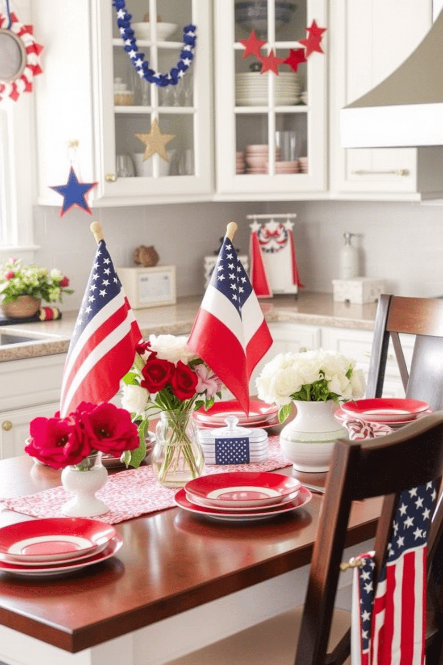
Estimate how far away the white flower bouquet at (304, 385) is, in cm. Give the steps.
Edge pixels: (258, 395), (355, 365)
Physical span ≈ 21.4 cm
Span in pixels = √((355 − 258)² + (395 − 365)²) = 102 px
Focal length ≈ 1060 px
Depth = focal length × physical span / span in pixels = 1060 × 21.4 / 102 = 222.4 cm
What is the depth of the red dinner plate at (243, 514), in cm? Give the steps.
Edge pixels: (175, 504), (311, 499)
Physical span ≈ 24.5 cm
Span in pixels = √((311 − 175)² + (504 − 499)²) = 136 px
Depth = focal length × physical span / span in pixels = 1060 × 24.5 / 136 = 191.0 cm
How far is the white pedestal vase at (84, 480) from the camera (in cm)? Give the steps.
Edge pixels: (89, 455), (89, 517)
Physical span ≈ 11.1 cm
Span in pixels = 517 − 455 = 62 px
Depth = focal length × physical span / span in pixels = 1060 × 11.1 / 62 = 189.8 cm
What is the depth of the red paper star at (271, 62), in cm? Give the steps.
Edge pixels: (272, 48), (261, 73)
Physical span ≈ 10.9 cm
Span in pixels = √((272 − 261)² + (73 − 48)²) = 27 px
Depth = focal length × physical span / span in pixels = 1060 × 10.9 / 27 = 427.9 cm
